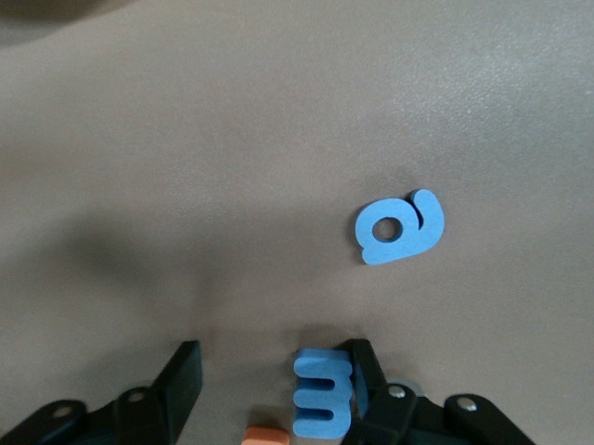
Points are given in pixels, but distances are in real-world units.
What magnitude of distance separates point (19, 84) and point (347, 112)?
0.14 metres

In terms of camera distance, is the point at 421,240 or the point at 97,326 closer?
the point at 421,240

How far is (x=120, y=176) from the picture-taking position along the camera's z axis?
149 mm

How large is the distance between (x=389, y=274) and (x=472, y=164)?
0.05 m

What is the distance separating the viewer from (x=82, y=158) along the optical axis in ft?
0.49

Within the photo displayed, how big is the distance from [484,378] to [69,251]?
0.19 m

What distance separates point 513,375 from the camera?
147 millimetres

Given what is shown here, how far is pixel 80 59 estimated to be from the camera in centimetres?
14.4

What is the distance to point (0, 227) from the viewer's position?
15.7cm

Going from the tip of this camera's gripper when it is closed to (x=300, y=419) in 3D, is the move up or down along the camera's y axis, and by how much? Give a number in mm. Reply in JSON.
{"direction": "down", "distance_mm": 22}

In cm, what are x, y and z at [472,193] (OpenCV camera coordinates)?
(6.8, -1.2, 13.9)

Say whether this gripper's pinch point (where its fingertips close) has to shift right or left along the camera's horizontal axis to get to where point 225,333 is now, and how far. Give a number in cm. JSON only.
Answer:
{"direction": "left", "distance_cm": 2.1}

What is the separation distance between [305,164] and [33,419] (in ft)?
0.39

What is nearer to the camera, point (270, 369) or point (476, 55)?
point (476, 55)

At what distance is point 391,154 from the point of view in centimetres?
13.9

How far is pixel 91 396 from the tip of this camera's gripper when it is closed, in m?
0.09

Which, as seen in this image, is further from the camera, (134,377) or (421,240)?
(134,377)

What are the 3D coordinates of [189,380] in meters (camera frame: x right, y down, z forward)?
(-0.042, 0.061, 0.138)

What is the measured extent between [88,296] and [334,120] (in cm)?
13.1

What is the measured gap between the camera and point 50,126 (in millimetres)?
149

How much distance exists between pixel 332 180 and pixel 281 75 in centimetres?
4.5

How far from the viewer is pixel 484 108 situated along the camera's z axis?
5.29 inches

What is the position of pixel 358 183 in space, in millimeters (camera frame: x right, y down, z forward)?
(24, -16, 142)

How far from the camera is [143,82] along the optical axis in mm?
143

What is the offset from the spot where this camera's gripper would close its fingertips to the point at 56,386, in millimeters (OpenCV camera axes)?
(-103, 16, 2)
